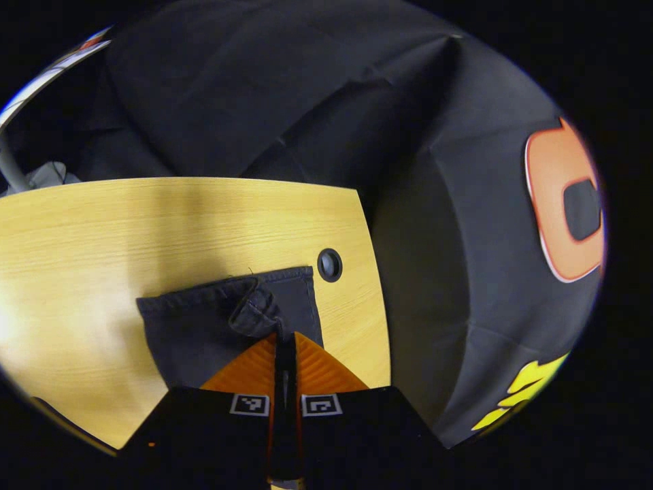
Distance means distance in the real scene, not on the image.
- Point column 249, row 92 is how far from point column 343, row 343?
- 62.6cm
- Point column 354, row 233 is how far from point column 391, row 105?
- 34.2cm
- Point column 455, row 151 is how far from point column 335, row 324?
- 35.4cm
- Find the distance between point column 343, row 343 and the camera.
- 32.2cm
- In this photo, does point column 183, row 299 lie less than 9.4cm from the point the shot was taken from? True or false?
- False
